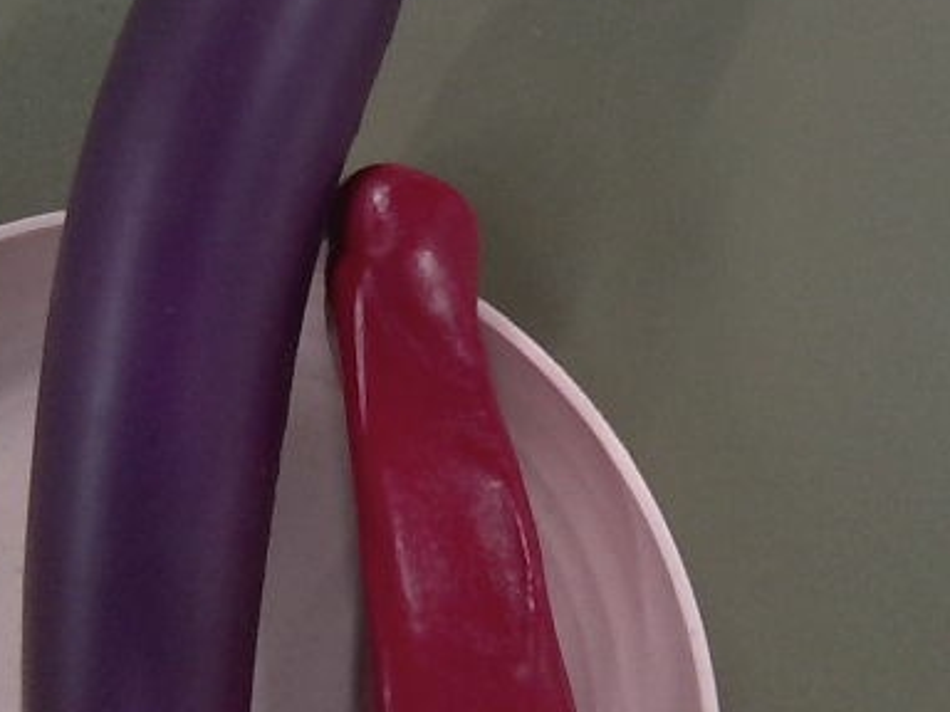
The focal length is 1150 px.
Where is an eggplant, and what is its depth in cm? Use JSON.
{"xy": [248, 53], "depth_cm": 17.5}
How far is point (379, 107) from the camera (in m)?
0.248
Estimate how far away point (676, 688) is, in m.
0.206
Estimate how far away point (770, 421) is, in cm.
23.8
